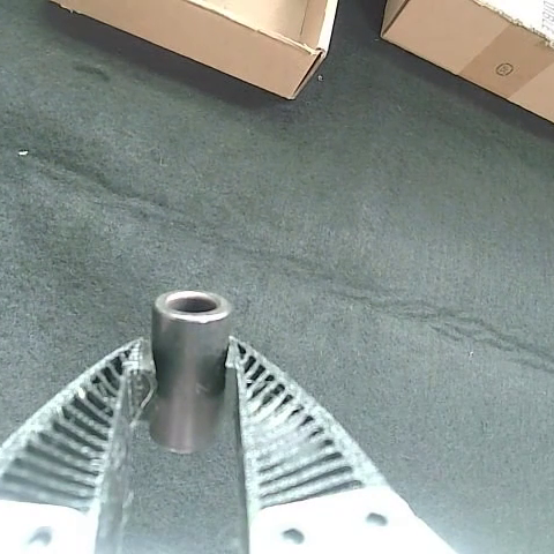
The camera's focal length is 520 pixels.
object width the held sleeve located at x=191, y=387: 0.6 inches
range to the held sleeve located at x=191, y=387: 4.7 inches
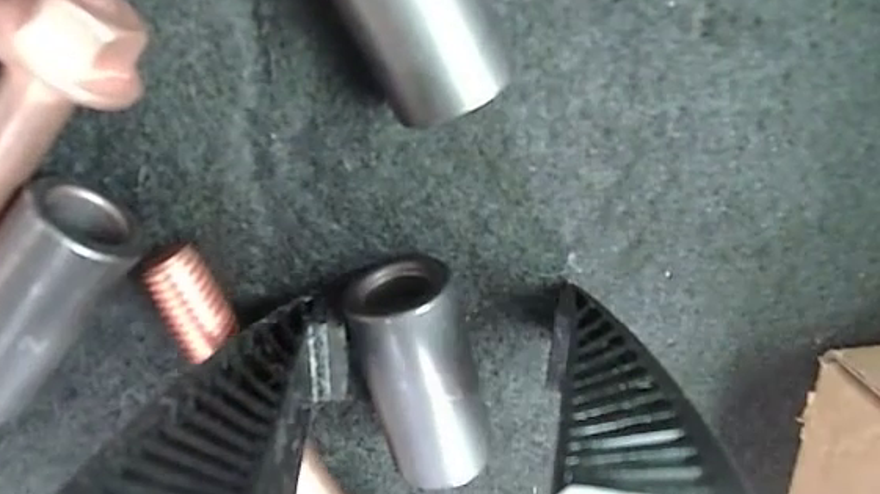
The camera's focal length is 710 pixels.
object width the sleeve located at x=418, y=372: 0.8 inches
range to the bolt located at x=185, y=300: 4.6 inches
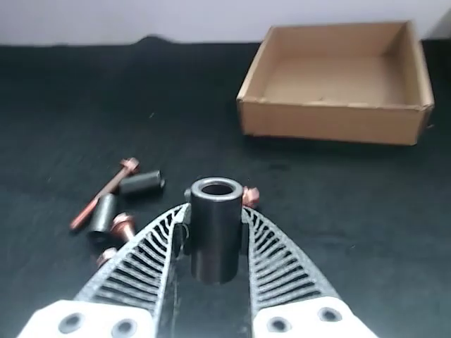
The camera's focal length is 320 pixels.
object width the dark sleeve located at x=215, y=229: 0.8 inches
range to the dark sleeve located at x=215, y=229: 4.6 inches
